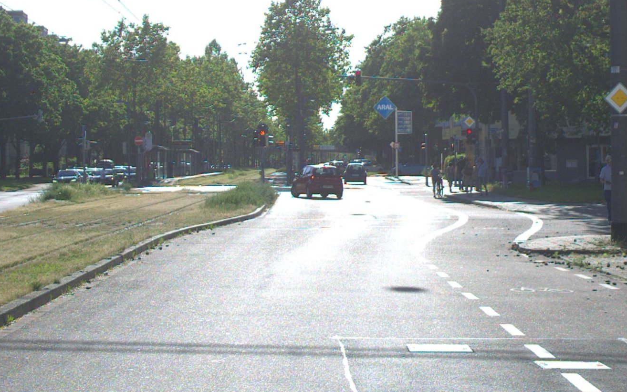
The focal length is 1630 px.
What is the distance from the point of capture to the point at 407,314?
664 inches

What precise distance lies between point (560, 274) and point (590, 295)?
13.9ft

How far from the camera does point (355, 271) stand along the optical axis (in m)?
23.5

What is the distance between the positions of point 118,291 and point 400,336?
5847 mm

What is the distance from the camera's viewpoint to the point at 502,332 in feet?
49.6

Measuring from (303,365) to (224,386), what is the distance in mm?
1359

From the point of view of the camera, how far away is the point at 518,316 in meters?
16.8

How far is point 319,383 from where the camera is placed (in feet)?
36.9

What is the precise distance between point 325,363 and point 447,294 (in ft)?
22.5

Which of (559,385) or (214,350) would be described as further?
(214,350)

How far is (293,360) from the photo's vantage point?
12.7m

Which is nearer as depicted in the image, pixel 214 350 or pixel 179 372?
pixel 179 372

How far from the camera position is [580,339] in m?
14.5

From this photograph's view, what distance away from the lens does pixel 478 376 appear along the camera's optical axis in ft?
38.1

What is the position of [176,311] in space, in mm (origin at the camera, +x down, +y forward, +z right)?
(1173, 16821, -1406)

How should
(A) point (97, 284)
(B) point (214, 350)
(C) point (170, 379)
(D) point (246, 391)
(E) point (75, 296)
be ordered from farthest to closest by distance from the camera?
(A) point (97, 284) > (E) point (75, 296) > (B) point (214, 350) > (C) point (170, 379) > (D) point (246, 391)

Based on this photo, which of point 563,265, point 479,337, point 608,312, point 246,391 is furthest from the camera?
point 563,265

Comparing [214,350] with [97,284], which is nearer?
[214,350]

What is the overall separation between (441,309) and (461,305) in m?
0.40

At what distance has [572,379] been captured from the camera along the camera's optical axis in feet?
38.3

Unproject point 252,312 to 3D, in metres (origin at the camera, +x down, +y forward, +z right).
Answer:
(1.18, 16.63, -0.62)

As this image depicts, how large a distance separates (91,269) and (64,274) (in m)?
1.20

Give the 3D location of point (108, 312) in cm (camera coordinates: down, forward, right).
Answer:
(118, 1678, -210)
